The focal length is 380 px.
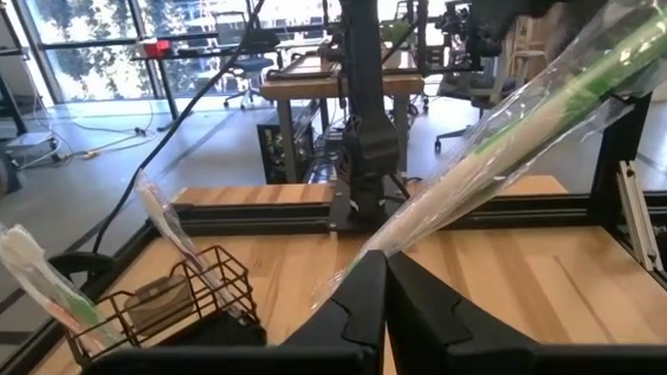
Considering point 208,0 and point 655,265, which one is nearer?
point 655,265

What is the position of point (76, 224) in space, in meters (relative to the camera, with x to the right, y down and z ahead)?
(-1.594, 0.229, 2.432)

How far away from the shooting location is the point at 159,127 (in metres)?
4.138

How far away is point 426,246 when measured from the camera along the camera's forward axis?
561mm

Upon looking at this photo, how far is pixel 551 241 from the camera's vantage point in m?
0.540

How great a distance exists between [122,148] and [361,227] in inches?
147.65

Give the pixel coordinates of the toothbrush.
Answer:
(538,104)

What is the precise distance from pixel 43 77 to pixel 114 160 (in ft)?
6.217

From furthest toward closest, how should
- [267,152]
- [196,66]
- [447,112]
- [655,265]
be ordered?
[196,66], [447,112], [267,152], [655,265]

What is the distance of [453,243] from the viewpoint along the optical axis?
0.561m

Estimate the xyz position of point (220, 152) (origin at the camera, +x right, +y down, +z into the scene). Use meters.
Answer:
(-0.975, -0.307, 3.377)

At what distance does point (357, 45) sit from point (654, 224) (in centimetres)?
51.6

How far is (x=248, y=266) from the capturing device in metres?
0.558

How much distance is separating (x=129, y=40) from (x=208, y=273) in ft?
15.481

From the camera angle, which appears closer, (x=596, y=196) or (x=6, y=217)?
(x=596, y=196)

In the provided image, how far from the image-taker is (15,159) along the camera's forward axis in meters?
3.420

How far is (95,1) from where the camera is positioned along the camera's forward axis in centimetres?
416.4

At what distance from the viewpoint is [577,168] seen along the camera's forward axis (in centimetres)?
251.8
